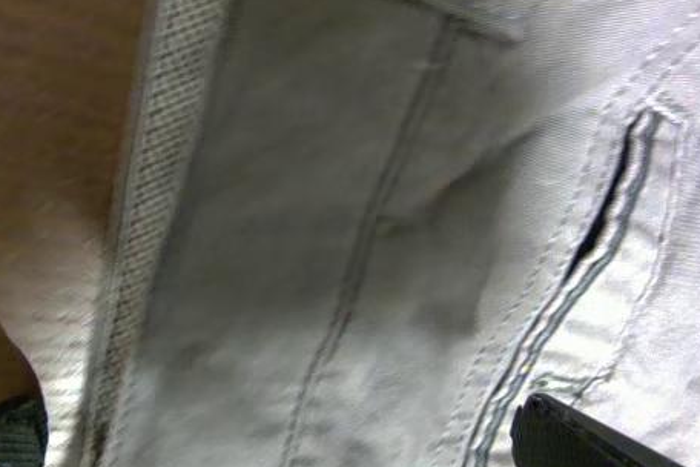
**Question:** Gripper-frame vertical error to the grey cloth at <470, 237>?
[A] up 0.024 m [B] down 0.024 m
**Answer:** [A]

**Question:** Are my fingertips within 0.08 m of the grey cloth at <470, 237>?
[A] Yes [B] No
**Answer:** [A]

